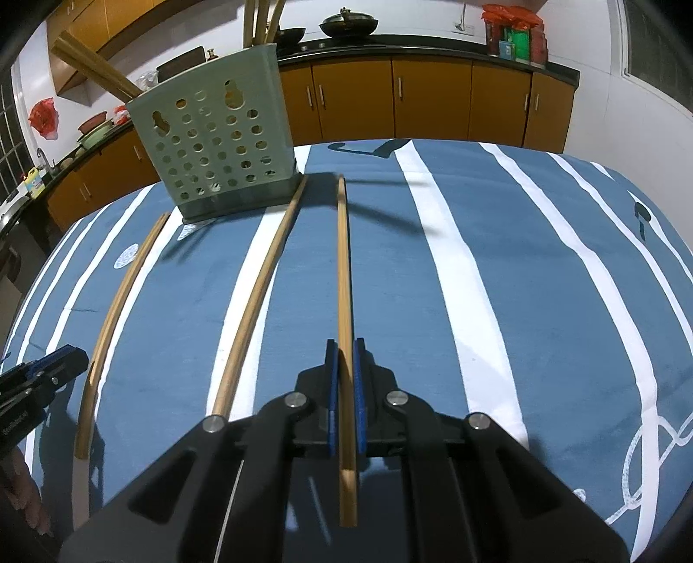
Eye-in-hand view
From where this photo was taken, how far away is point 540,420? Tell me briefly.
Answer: Roughly 9.3 centimetres.
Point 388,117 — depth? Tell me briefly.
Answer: Roughly 115.4 centimetres from the viewpoint.
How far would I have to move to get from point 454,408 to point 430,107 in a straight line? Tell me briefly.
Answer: My estimate is 142.0 centimetres.
